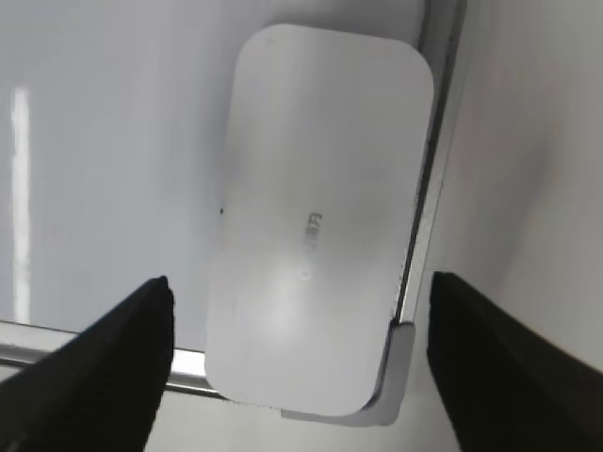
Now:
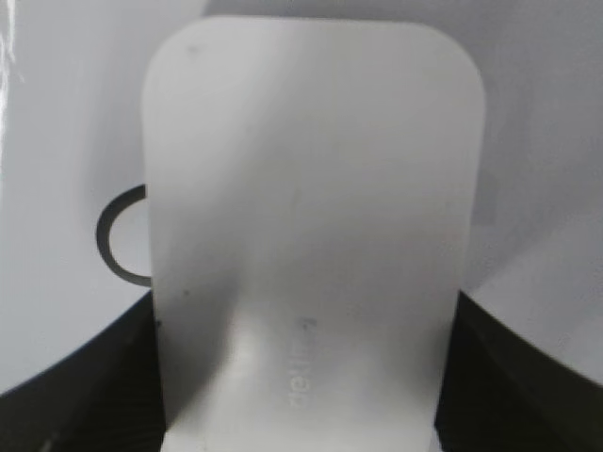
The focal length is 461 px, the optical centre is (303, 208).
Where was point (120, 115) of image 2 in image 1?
out of view
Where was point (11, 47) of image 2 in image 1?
out of view
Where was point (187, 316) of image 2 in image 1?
moved
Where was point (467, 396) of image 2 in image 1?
on the gripper
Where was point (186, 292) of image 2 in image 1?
moved
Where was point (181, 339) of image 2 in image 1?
moved
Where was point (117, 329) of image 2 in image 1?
on the gripper
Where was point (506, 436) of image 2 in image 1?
on the gripper
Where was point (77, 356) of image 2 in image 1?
on the gripper
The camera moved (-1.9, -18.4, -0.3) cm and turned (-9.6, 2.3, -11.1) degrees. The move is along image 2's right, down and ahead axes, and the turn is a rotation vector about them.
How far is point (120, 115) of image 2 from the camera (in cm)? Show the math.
In image 1: out of view, so can't triangulate
Estimated depth: about 12.3 cm
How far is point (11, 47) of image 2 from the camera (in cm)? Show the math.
In image 1: out of view, so can't triangulate
Estimated depth: about 11.8 cm
